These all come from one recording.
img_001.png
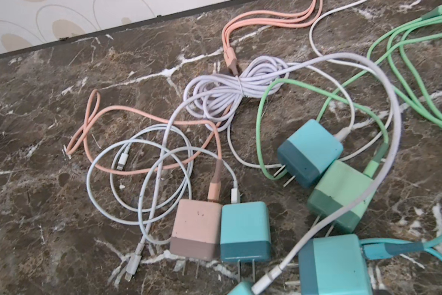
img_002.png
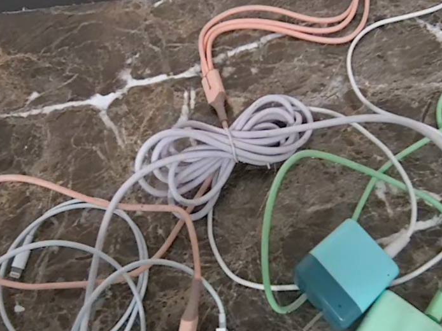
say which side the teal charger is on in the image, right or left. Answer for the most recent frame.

right

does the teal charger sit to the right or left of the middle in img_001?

right

